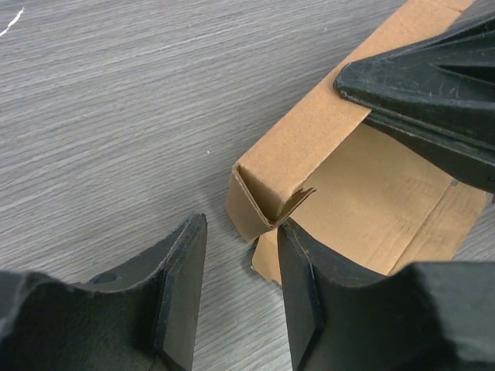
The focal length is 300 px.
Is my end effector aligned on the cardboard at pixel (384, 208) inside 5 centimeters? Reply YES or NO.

NO

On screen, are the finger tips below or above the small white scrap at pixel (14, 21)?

The finger tips appear below the small white scrap at pixel (14, 21) in the photo.

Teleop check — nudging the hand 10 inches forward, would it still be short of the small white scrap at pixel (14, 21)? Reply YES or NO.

NO

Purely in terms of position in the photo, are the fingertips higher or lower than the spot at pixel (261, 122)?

In the photo, the fingertips appear lower than the spot at pixel (261, 122).

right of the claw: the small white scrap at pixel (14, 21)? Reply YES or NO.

NO

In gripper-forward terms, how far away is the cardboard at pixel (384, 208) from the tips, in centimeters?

The remaining forward travel before the fingers are even with the cardboard at pixel (384, 208) is 4.2 centimeters.

